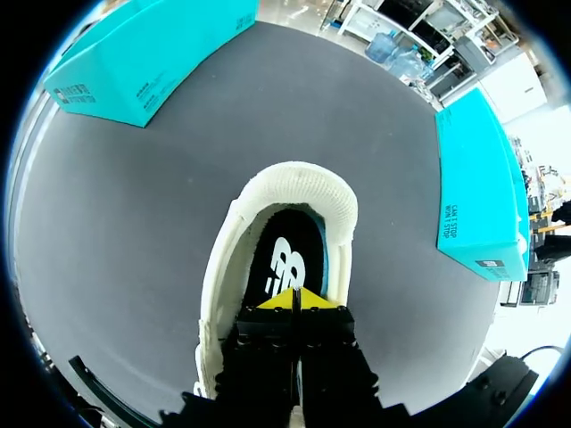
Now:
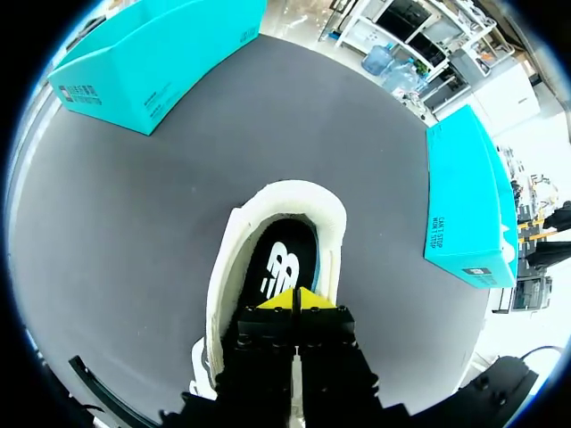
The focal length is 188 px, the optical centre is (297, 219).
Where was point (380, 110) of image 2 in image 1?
[387, 94]
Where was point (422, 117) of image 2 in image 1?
[429, 104]
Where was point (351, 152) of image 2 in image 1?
[359, 136]
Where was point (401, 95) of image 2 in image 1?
[407, 83]
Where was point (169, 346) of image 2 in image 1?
[172, 346]
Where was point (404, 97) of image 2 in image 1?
[410, 85]
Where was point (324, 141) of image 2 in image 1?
[329, 125]
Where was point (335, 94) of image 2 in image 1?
[339, 78]
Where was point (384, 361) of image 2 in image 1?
[391, 358]
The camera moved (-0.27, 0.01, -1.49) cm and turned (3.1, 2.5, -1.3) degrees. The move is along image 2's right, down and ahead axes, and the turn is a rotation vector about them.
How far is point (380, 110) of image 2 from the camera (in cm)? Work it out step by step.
In image 1: (387, 94)
Lens distortion: too large to triangulate
Depth ≈ 28.2 cm
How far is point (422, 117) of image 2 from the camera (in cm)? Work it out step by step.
In image 1: (429, 104)
Lens distortion: too large to triangulate
Depth ≈ 169.3 cm
